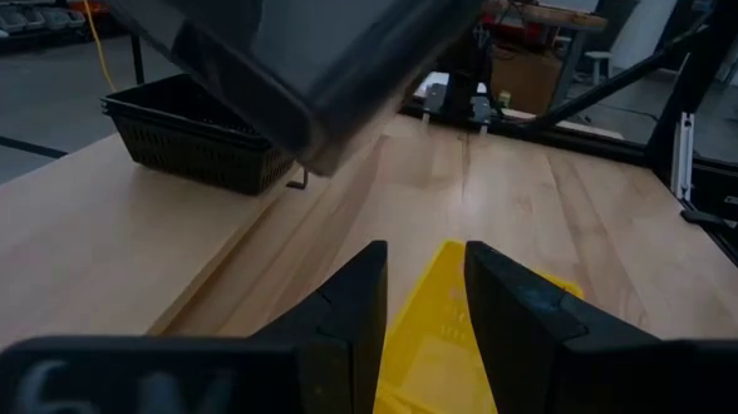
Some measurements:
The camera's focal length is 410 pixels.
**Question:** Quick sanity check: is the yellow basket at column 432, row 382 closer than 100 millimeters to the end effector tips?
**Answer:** no

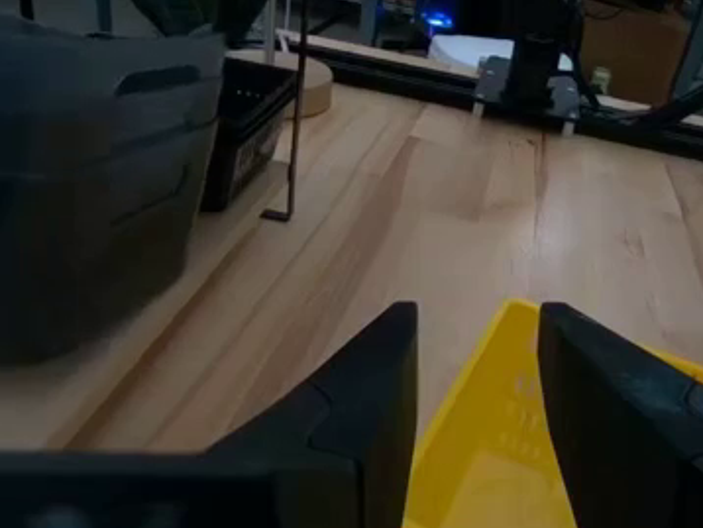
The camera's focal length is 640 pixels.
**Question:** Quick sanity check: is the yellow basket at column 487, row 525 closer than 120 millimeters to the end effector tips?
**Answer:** no

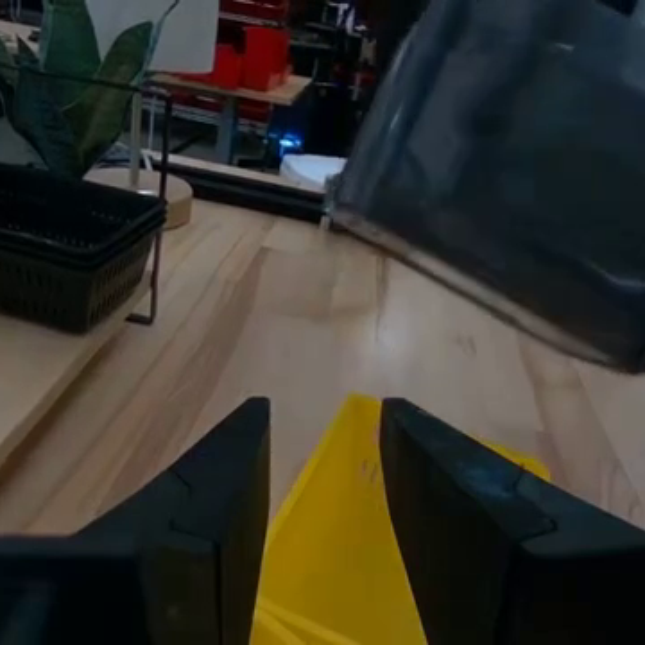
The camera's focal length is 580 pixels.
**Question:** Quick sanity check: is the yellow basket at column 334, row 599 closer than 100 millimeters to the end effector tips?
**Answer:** no

